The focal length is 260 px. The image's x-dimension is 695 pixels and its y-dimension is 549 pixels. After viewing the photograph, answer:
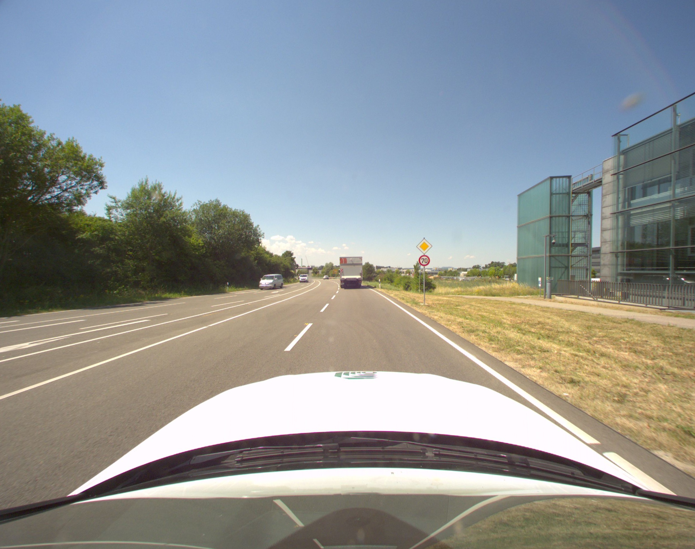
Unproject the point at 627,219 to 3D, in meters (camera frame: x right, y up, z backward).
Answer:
(15.17, 2.93, -14.36)

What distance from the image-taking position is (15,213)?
50.6ft

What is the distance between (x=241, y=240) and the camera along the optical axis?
129ft

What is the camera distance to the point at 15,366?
186 inches

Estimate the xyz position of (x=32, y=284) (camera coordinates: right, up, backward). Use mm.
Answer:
(-21410, -738, -17383)

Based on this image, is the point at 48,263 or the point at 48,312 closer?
the point at 48,312

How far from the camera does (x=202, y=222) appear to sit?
3706cm

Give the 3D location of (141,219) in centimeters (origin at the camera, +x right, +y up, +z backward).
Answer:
(-1831, 459, -2254)

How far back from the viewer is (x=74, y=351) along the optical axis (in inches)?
221

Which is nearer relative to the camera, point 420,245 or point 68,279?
point 420,245

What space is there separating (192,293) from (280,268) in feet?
125

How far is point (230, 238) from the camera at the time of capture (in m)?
33.9

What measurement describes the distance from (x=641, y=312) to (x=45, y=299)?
3162cm

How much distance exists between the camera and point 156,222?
915 inches

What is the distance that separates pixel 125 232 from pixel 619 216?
120ft

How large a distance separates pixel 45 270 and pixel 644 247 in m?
36.3

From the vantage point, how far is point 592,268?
2254 centimetres

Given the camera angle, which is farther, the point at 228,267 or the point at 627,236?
the point at 228,267

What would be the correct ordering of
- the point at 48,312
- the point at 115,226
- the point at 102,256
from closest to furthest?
the point at 48,312 → the point at 115,226 → the point at 102,256

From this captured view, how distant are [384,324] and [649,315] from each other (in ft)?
33.1

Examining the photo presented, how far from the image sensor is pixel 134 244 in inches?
936

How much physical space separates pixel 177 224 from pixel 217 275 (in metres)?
11.4

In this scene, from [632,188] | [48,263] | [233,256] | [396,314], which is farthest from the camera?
[233,256]
